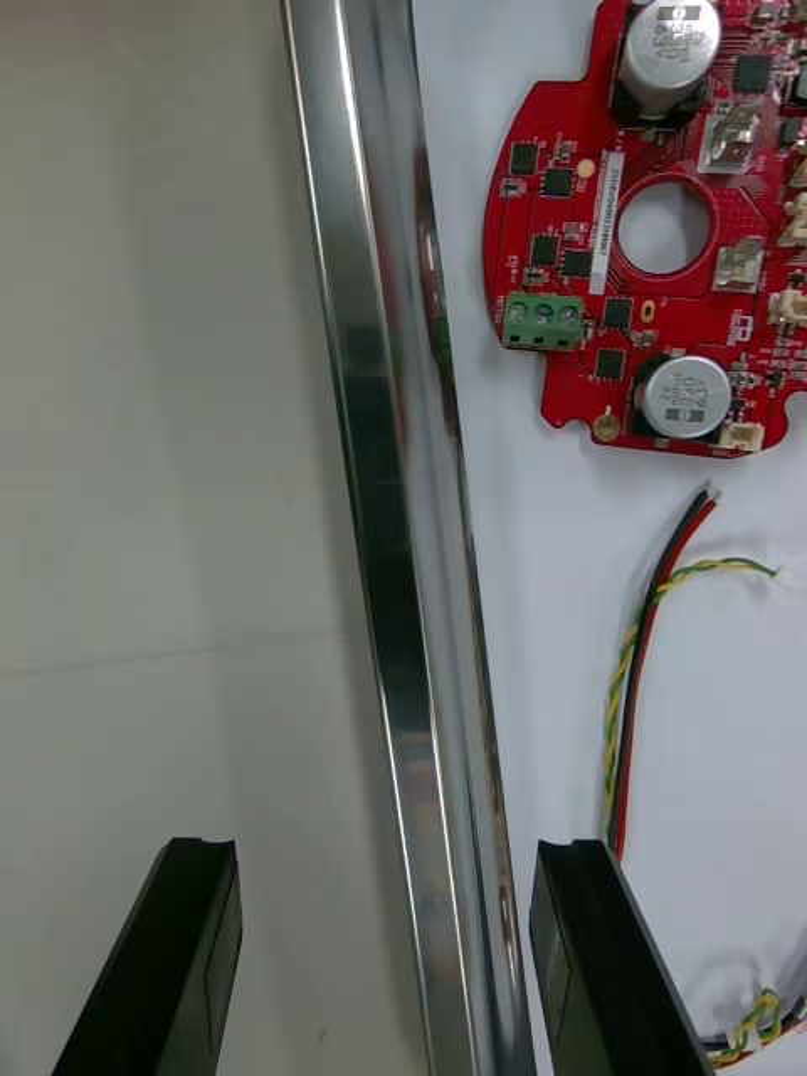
Say someone nudges the green connector at (547, 323) straight toward the middle of the picture. Would it slide left or right? Left
To put the green connector at (547, 323) dead centre, is aiming the camera a bit more to the right the correct fix? Yes
